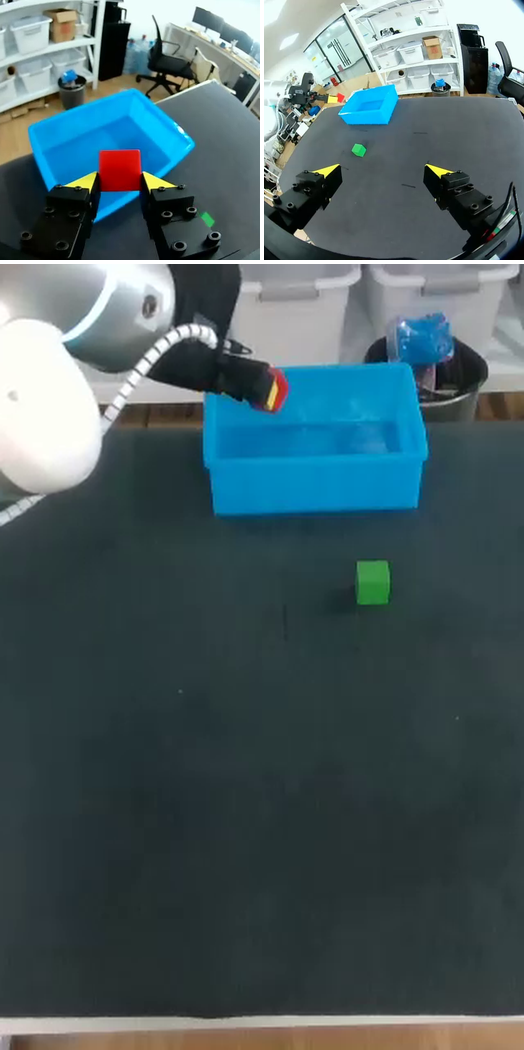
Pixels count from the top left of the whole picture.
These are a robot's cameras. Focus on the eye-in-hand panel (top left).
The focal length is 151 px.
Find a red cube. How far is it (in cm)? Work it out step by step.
Location: (119, 169)
Opposite edges: (98, 170), (141, 170)
Apparent span = 141 - 98 = 43 px
Real span ≈ 3.5 cm
Distance from the camera = focal length · real span / apparent span = 151 · 3.5 / 43 = 12.3 cm
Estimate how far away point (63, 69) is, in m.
1.22
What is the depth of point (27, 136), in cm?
108.5
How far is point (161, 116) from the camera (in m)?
0.28
